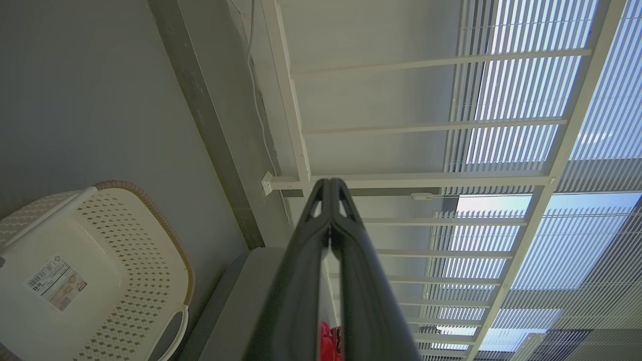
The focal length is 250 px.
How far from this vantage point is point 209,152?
0.724m

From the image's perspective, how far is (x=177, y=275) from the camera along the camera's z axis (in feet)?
1.494

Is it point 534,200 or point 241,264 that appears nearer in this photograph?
point 241,264

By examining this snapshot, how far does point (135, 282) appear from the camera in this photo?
46.0 cm

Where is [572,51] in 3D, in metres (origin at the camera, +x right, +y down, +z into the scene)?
(0.721, -0.344, 0.655)

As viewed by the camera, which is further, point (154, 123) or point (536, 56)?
point (536, 56)

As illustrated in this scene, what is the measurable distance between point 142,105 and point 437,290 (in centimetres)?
139.5

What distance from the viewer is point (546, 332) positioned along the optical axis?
1413 millimetres

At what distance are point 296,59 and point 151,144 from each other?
0.594m

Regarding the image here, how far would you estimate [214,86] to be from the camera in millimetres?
656

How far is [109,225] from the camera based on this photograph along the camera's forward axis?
0.404 m

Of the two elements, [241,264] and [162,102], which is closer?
[162,102]

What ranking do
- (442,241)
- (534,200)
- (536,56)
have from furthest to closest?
(442,241), (534,200), (536,56)

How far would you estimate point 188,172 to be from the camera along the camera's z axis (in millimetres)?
649

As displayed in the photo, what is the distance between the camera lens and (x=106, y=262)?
43.0cm

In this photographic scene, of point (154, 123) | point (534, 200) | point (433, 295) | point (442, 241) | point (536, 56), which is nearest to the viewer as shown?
point (154, 123)

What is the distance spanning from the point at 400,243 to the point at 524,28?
0.961m

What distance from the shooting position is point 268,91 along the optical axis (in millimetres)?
983

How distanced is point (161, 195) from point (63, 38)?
0.339m

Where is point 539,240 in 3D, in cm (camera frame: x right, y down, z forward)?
(101.7, 32.0, 108.9)

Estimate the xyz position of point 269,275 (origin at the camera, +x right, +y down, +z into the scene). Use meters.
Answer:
(-0.146, 0.294, 0.684)

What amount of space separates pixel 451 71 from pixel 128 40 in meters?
0.945

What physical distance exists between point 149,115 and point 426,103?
2.935ft
